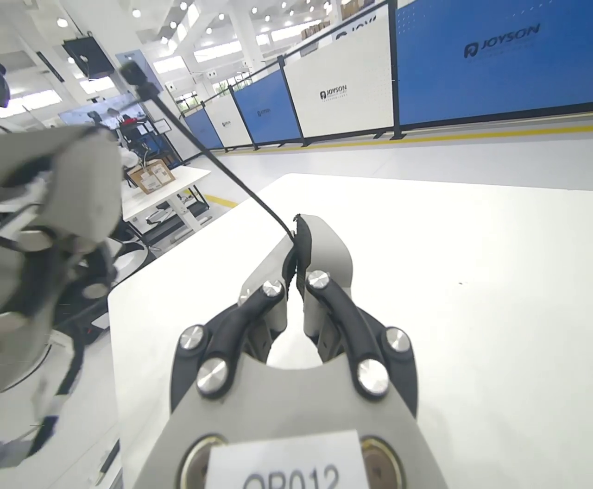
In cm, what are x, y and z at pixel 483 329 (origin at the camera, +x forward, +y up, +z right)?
(20.1, -9.2, 17.6)

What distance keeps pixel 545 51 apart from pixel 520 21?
0.851 ft

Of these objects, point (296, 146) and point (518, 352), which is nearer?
point (518, 352)

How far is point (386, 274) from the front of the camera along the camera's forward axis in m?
0.282

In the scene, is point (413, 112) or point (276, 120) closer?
point (413, 112)

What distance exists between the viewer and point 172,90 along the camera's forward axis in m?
4.636

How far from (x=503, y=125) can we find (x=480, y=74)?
44.4cm

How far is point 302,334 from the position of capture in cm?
25.4

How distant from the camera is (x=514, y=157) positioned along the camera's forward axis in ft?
4.566

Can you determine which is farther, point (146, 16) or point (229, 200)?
point (146, 16)

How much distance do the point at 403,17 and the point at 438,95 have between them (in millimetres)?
681

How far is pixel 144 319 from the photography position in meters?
0.366

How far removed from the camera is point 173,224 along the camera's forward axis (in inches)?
89.29

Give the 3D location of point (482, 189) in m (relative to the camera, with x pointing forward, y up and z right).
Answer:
(0.348, 0.074, 0.303)

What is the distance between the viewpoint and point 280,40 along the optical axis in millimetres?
4701

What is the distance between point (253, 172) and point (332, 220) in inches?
107.27

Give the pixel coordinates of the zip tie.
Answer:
[217, 162]

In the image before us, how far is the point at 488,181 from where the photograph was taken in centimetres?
131.3
